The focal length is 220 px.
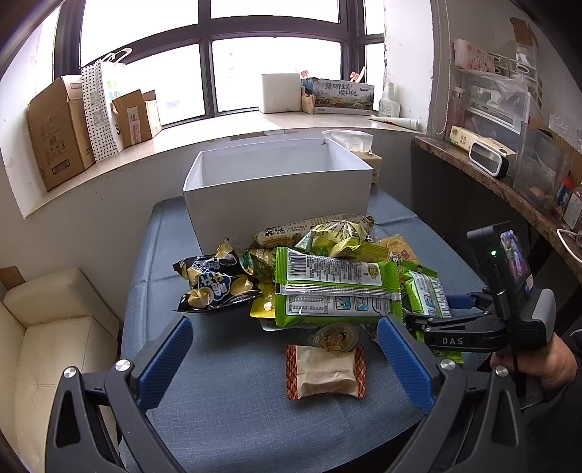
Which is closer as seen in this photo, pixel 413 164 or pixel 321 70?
pixel 413 164

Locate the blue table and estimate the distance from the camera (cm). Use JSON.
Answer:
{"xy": [226, 411], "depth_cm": 17.8}

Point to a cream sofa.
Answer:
[47,335]

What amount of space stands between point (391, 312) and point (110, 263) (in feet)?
2.536

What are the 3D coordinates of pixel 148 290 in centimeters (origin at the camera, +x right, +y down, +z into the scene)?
(-21.5, 6.0, 29.4)

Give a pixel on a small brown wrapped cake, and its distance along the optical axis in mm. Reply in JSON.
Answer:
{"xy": [326, 371], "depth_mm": 193}

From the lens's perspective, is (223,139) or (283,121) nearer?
(223,139)

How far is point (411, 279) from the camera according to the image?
25.4 cm

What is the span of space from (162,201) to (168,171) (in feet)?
0.276

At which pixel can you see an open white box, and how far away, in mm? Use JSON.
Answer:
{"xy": [276, 197], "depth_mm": 311}

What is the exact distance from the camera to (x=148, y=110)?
0.583 meters

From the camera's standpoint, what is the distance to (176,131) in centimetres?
66.9

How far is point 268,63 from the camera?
2.560ft

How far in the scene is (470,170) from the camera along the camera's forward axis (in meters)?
0.439

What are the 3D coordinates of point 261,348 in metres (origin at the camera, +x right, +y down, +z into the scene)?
(-0.029, 0.108, 0.235)

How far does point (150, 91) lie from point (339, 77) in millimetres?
947

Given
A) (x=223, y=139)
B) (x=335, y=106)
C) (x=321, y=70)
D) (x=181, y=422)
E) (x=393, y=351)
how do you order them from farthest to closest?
(x=321, y=70)
(x=335, y=106)
(x=223, y=139)
(x=181, y=422)
(x=393, y=351)

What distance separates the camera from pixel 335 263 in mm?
228

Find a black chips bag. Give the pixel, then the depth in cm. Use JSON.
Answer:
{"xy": [215, 280], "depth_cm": 25.3}

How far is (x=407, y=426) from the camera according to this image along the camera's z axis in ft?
0.497

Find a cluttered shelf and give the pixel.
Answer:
(509,175)

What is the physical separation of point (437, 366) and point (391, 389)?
0.170 m

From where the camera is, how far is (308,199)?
325 millimetres
